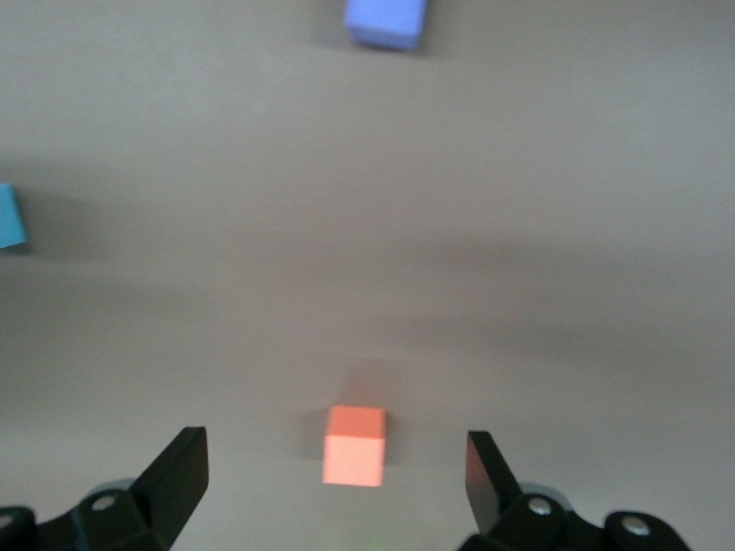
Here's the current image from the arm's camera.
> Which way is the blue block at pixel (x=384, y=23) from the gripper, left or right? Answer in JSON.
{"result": "right"}
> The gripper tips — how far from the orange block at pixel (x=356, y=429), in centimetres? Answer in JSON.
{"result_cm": 35.0}
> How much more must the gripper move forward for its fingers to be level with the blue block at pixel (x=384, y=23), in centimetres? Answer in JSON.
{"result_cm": 22.4}
